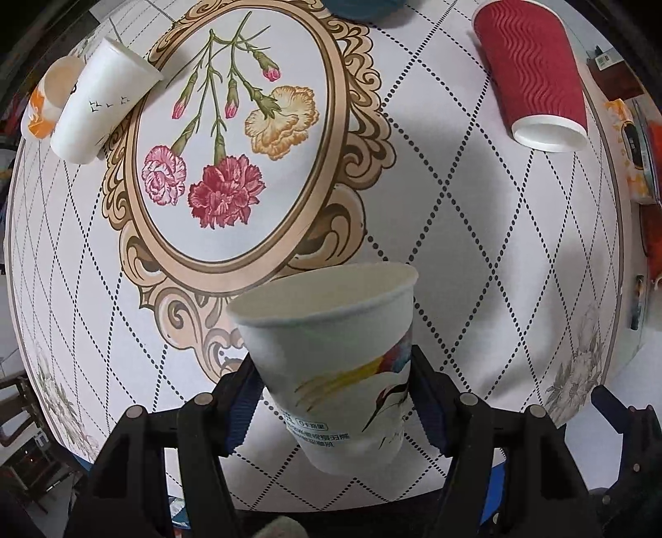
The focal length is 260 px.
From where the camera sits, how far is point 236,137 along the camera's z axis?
12.8 centimetres

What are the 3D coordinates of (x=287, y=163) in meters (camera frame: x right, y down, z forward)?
(-0.026, -0.067, 0.132)

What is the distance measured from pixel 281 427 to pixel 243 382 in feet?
0.309

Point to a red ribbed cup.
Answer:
(533, 78)

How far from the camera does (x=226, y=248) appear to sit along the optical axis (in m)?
0.137

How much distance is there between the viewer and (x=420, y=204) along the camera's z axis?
13.7 centimetres

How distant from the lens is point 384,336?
2.89 inches

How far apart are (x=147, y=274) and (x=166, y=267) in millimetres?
18

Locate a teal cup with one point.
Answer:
(364, 8)

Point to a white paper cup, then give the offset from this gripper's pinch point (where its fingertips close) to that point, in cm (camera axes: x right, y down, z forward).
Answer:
(335, 355), offset (0.1, -1.3, -6.0)

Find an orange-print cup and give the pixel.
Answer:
(41, 103)

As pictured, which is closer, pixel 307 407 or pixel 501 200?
pixel 307 407

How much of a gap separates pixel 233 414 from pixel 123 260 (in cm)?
14.5

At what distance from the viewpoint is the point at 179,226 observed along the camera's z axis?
0.134 metres

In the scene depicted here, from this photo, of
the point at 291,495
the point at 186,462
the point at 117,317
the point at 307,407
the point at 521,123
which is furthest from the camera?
the point at 291,495

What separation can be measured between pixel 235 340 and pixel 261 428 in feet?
0.224

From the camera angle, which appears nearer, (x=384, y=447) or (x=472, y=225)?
(x=384, y=447)

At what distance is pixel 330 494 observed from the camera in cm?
16.2

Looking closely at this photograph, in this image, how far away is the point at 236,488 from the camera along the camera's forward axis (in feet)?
0.529

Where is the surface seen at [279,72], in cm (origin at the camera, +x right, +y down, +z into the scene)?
(-3.5, -13.8, 12.2)

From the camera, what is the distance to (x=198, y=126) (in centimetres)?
12.6
